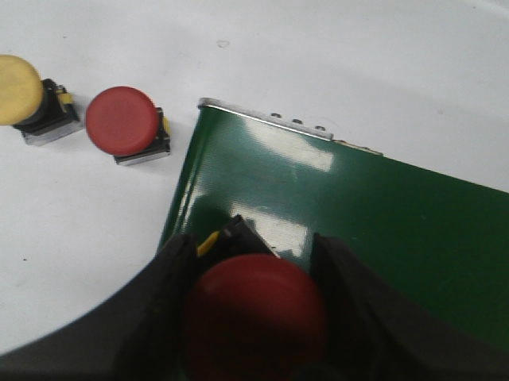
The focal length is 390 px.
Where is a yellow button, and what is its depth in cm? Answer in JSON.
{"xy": [21, 91], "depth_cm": 21.3}
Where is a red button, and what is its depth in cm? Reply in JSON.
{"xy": [121, 118], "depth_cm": 21.7}
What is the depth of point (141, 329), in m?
0.07
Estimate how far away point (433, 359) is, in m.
0.06
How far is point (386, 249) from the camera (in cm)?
23.2
